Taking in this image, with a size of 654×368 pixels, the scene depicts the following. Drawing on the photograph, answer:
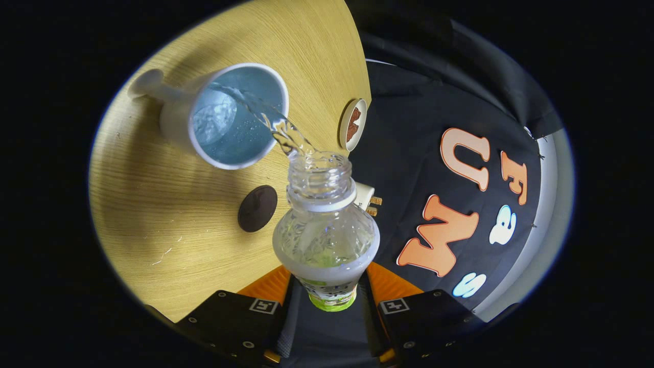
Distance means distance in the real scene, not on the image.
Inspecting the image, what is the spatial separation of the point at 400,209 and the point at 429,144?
0.35m

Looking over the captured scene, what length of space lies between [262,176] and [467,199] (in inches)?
29.42

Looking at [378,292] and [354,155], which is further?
[354,155]

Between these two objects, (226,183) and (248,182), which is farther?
(248,182)

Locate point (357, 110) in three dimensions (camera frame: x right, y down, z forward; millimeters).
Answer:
(80, -286, 461)

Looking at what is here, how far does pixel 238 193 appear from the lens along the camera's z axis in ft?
0.66

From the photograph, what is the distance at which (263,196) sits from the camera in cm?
25.6

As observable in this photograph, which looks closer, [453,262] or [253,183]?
[253,183]

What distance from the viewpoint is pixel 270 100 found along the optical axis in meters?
0.10

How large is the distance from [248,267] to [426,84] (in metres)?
1.20

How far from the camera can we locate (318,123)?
1.035ft

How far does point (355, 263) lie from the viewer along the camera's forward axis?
7.9 cm

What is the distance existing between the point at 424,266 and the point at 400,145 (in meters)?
0.59

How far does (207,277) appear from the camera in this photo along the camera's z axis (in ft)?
0.56

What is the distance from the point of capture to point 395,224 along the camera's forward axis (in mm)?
610

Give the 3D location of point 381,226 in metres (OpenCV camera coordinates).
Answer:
(0.192, 0.159, 0.623)

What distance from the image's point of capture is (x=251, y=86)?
89mm
